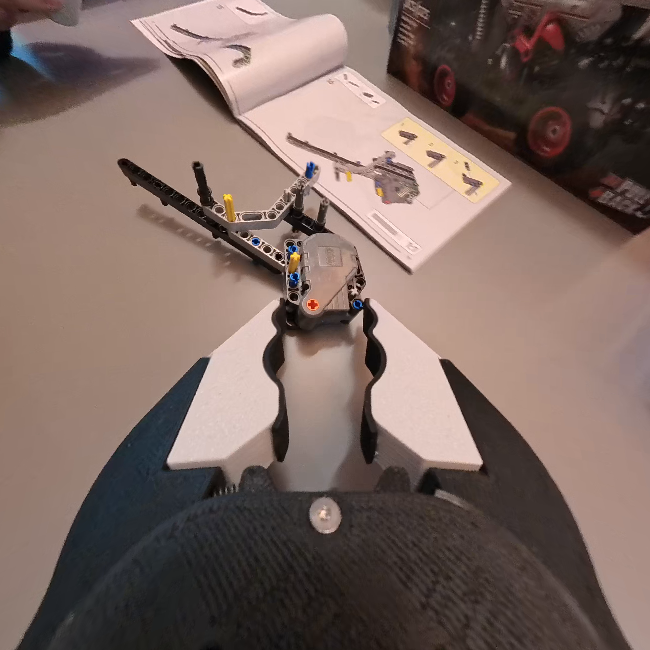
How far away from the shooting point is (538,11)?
17.5 centimetres

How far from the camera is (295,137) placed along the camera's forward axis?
0.224 m

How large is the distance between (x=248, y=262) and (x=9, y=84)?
0.895 ft

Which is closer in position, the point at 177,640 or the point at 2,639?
the point at 177,640

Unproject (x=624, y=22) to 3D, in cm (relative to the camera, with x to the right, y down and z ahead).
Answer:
(17.0, -17.2, 15.5)

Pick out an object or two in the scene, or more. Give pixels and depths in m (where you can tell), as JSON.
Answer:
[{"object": "long black beam", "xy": [197, 207]}, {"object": "set box", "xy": [527, 88], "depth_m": 0.201}, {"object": "grey motor block", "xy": [327, 278], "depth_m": 0.144}, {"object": "partly built lego model", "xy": [281, 242]}, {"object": "grey counter", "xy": [105, 316], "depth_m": 0.162}, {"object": "open instruction booklet", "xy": [351, 123], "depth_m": 0.235}]

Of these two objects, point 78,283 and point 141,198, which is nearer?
point 78,283

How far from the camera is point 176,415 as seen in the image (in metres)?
0.072

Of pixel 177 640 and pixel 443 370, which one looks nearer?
pixel 177 640

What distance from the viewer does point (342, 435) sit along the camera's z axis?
146 millimetres

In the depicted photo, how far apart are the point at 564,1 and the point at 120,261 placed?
0.318m

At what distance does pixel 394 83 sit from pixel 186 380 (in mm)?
326

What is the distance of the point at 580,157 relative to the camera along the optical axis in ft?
0.668

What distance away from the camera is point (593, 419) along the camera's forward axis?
156 mm

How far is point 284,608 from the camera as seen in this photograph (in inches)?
1.56

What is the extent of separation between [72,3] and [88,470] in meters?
0.332

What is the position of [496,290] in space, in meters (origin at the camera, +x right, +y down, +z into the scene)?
(0.116, -0.023, 0.184)

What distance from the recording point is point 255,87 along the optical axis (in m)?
0.222
